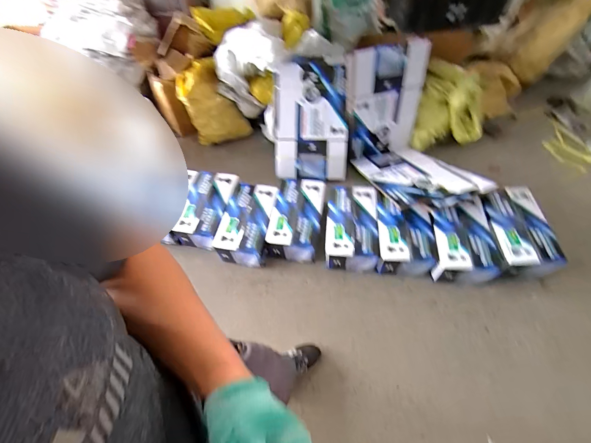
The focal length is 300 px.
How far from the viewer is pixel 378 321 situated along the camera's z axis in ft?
4.454

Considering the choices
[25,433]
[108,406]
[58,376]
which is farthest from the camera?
[108,406]

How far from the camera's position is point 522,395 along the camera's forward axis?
1151 millimetres

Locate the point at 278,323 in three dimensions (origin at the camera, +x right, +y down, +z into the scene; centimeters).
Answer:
(-7.7, 46.9, 137.6)

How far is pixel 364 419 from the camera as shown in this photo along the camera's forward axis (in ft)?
3.724

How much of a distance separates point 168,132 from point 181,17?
78.4cm

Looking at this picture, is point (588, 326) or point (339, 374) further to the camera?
point (588, 326)

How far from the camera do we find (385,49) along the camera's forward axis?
1.570 meters

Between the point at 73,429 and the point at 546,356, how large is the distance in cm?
161.1

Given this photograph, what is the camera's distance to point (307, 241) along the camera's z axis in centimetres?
145.2

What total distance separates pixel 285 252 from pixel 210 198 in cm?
49.9

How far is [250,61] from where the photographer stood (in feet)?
4.957

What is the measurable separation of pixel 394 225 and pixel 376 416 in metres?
0.811

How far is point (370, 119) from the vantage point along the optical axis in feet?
5.631

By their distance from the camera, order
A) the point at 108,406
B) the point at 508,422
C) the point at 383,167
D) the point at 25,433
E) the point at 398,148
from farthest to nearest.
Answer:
1. the point at 398,148
2. the point at 383,167
3. the point at 508,422
4. the point at 108,406
5. the point at 25,433

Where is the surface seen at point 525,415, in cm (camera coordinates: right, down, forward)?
(86.5, 72.9, 112.5)

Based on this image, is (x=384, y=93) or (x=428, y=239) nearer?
(x=428, y=239)

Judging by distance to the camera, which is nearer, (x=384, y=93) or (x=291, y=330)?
(x=291, y=330)

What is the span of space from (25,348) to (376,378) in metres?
1.300

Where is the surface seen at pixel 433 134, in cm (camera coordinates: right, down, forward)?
(84.8, -53.2, 183.2)

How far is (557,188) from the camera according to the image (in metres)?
1.756

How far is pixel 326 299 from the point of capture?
1.400m

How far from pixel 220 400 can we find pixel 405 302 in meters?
1.279
